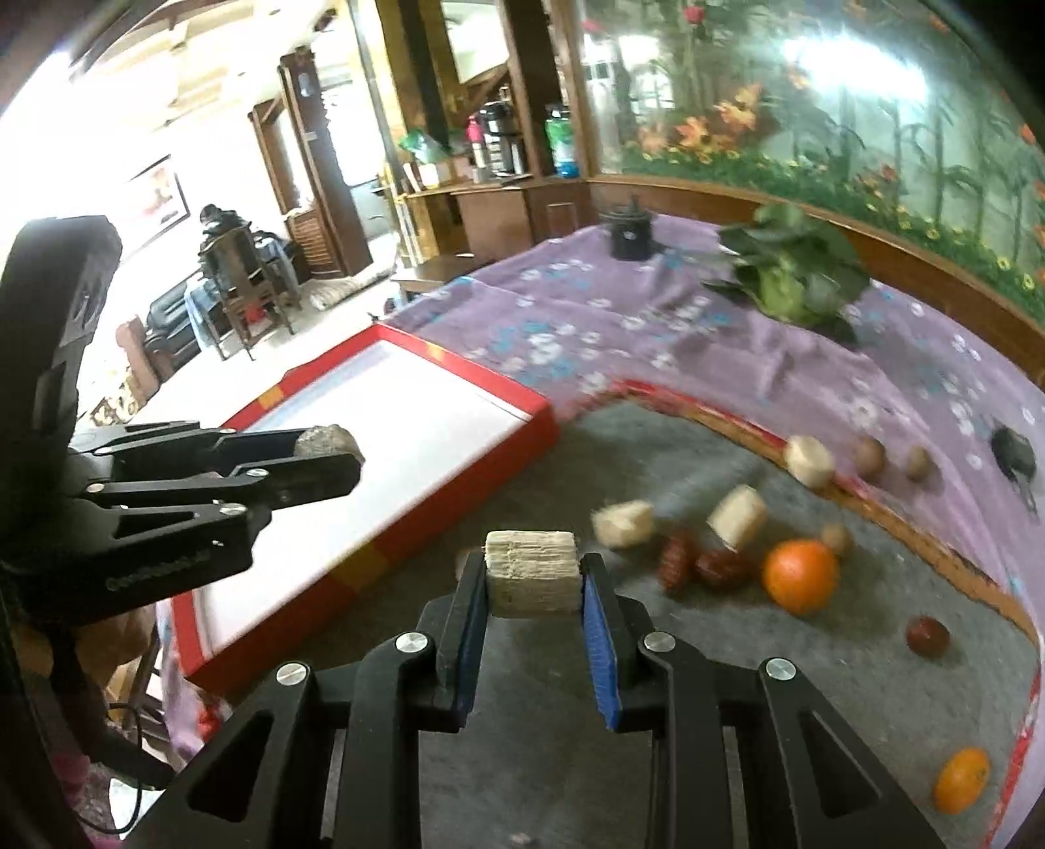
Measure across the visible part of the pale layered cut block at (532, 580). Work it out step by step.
Real span ≈ 2.6 cm
Opposite edges: (530, 531), (534, 617)
Apparent span = √((534 - 530)² + (617 - 531)²) = 86 px
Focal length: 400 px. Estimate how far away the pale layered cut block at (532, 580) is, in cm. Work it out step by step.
Distance from the camera = focal length × real span / apparent span = 400 × 2.6 / 86 = 12.1 cm
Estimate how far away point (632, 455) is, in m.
0.228
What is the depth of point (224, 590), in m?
0.200
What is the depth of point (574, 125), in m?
1.044
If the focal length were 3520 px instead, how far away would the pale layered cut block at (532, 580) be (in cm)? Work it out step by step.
Distance from the camera = focal length × real span / apparent span = 3520 × 2.6 / 86 = 106.4 cm
